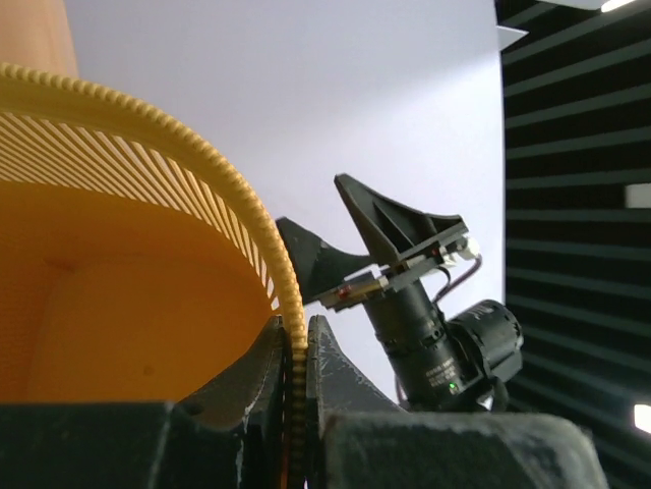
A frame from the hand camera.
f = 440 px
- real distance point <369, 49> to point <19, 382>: 647 millimetres
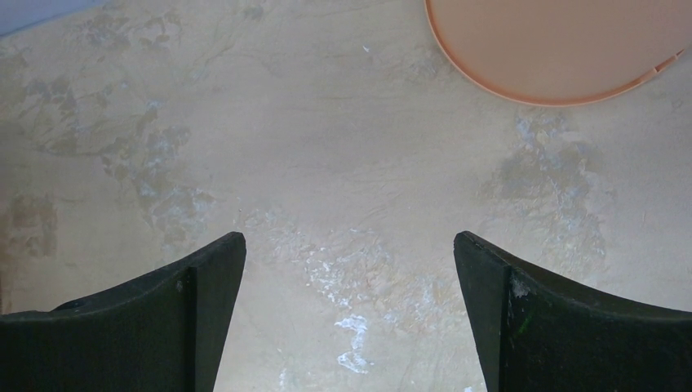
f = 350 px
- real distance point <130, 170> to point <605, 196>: 505 millimetres
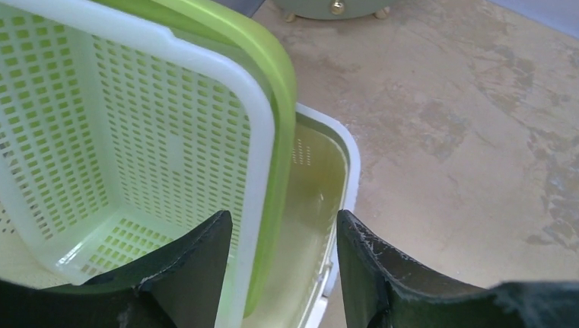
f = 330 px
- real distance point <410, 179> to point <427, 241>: 87 millimetres
